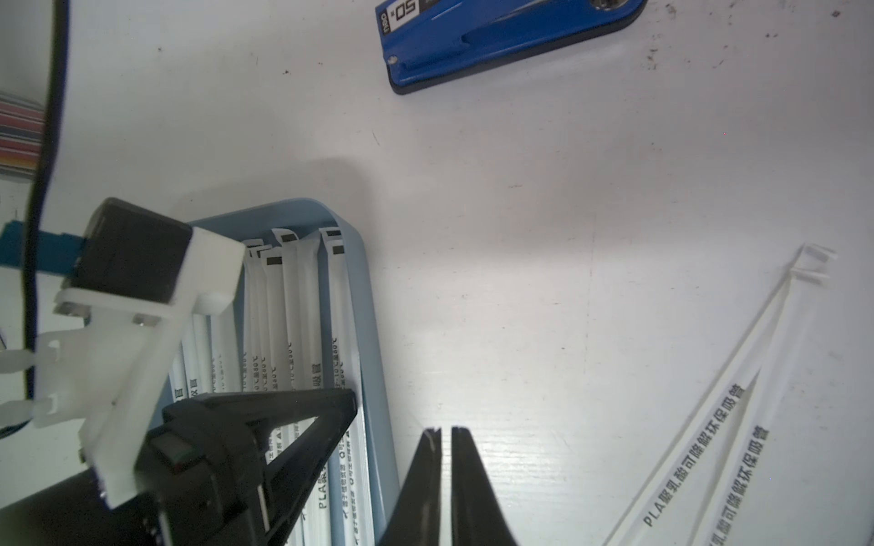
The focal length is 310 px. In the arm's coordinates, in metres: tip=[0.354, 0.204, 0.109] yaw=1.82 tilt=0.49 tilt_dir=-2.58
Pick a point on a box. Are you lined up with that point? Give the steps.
Box: at (372, 364)
Spot straight below the gripper: (463, 357)
Error right in the image ≈ -0.057 m
Error up in the image ≈ -0.004 m
Image right, in the arm's axes = (cos(yaw), sin(yaw)) = (cos(1.82), sin(1.82)) = (-0.247, 0.969)
Image up, in the arm's axes = (-sin(yaw), cos(yaw)) = (-0.969, -0.247)
Move = error right × image right + error up × image up = -0.057 × (-0.247, 0.969) + (-0.004) × (-0.969, -0.247) = (0.018, -0.054) m
New position = tip + move = (0.354, 0.204) + (0.018, -0.054) = (0.372, 0.150) m
Length of the move = √(0.018² + (-0.054)²) = 0.057 m
Lined up (within 0.02 m)? 0.057 ≥ 0.02, so no
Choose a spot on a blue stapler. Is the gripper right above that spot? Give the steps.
Blue stapler: at (496, 37)
Spot straight below the gripper: (463, 357)
Error right in the image ≈ 0.019 m
Error up in the image ≈ 0.178 m
Image right, in the arm's axes = (cos(yaw), sin(yaw)) = (cos(1.82), sin(1.82)) = (-0.247, 0.969)
Image up, in the arm's axes = (-sin(yaw), cos(yaw)) = (-0.969, -0.247)
Move = error right × image right + error up × image up = 0.019 × (-0.247, 0.969) + 0.178 × (-0.969, -0.247) = (-0.177, -0.026) m
New position = tip + move = (0.354, 0.204) + (-0.177, -0.026) = (0.177, 0.178) m
Length of the move = √((-0.177)² + (-0.026)²) = 0.179 m
Lined up (within 0.02 m)? 0.179 ≥ 0.02, so no
